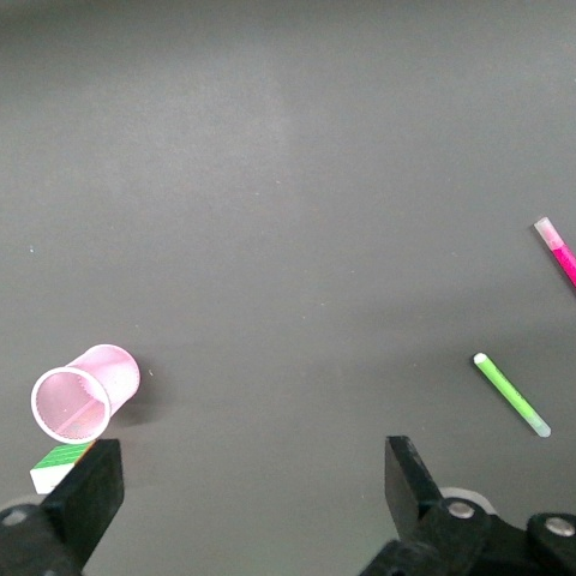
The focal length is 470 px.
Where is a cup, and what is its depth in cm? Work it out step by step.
Location: (77, 396)
Edge pixels: (38, 423), (138, 369)
Apparent size = sqrt((138 - 38)^2 + (423 - 369)^2) = 114 px
Physical size: about 12.3 cm
Depth = focal length * physical size / apparent size = 470 * 12.3 / 114 = 50.7 cm
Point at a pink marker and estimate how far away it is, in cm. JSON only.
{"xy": [562, 252], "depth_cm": 51.0}
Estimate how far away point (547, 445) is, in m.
0.56
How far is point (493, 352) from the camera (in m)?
0.55
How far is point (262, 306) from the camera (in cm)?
55.9
